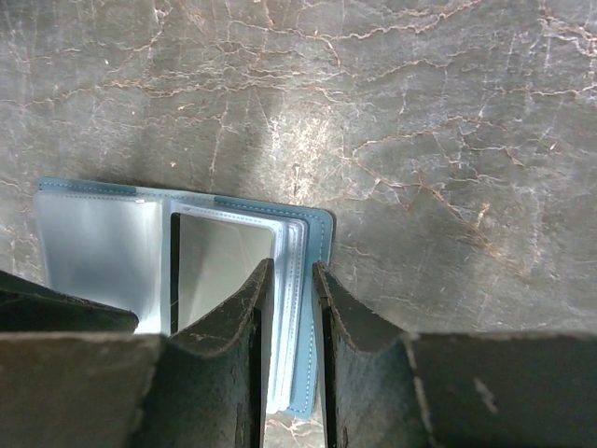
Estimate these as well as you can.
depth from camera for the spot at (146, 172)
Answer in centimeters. ~18.8 cm
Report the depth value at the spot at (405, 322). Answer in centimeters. ~15.5 cm
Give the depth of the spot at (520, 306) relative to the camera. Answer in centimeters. ~13.8 cm
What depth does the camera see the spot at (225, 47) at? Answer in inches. ~6.3 in
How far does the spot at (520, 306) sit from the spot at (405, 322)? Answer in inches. ~1.7 in
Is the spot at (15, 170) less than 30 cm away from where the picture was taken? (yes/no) Yes
